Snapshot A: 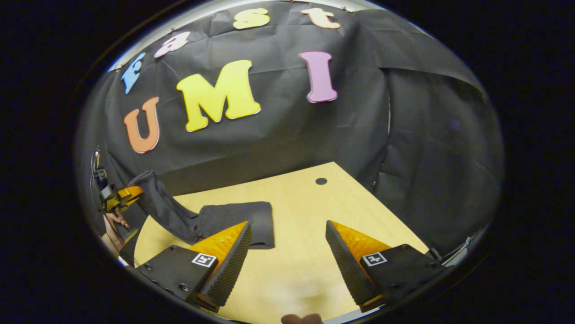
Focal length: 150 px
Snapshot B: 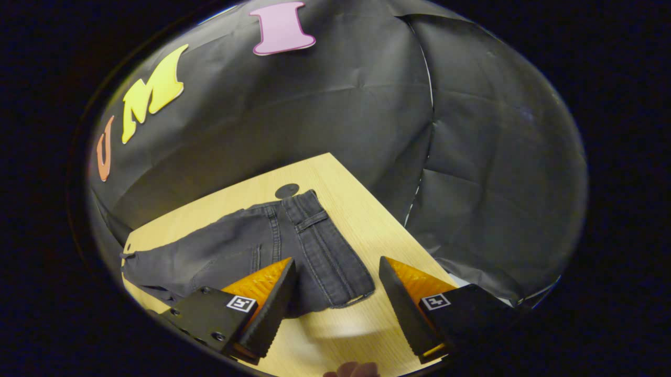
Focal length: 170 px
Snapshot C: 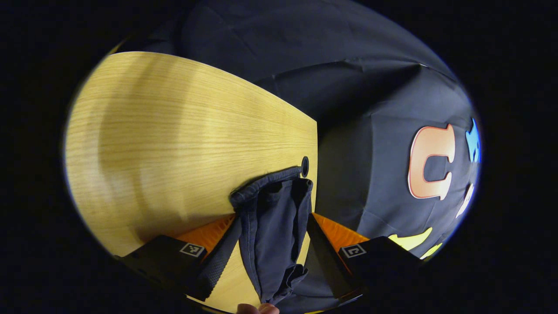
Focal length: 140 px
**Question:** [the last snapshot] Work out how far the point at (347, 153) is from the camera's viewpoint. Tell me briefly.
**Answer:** Roughly 0.411 m.

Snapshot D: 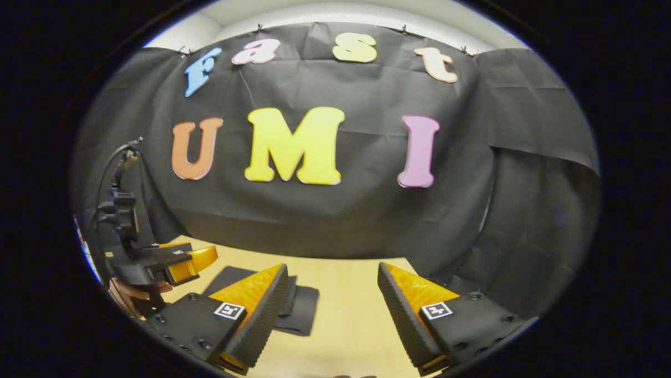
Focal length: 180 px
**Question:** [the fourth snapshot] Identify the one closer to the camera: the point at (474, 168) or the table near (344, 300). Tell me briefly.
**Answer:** the table near (344, 300)

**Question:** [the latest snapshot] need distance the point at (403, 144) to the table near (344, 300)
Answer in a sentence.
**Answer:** I'd say 0.637 m.

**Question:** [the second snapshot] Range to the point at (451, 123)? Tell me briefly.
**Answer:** Close to 0.431 m.

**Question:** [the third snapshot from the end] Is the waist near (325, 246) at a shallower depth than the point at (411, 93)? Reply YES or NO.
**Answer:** YES

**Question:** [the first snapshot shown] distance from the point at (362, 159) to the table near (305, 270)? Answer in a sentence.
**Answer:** My estimate is 0.726 m.

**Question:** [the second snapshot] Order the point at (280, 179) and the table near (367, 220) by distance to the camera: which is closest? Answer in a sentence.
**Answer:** The table near (367, 220) is closer to the camera.

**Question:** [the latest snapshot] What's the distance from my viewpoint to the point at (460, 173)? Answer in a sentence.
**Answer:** The point at (460, 173) sits about 0.637 m away.

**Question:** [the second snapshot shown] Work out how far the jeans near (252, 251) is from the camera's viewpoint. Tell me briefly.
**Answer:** Roughly 0.187 m from the viewpoint.

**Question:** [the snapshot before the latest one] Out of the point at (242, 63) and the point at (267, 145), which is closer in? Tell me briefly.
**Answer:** The point at (267, 145).

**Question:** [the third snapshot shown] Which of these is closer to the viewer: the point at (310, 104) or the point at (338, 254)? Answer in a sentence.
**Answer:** It looks like the point at (338, 254) is nearer.

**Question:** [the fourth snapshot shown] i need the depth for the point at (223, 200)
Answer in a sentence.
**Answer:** The depth is 0.612 m.

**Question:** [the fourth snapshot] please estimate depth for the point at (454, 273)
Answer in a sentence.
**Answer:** The depth is 0.731 m.

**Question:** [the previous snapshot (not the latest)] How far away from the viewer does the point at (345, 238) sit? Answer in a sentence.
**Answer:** It's roughly 0.082 m from the lens.

